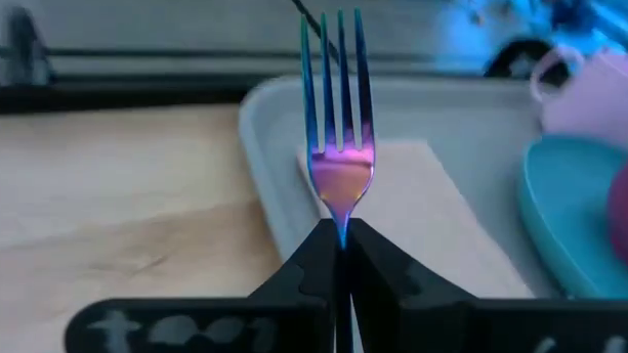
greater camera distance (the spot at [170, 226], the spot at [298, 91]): the spot at [298, 91]
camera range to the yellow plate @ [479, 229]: not in frame
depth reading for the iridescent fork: 0.104 metres
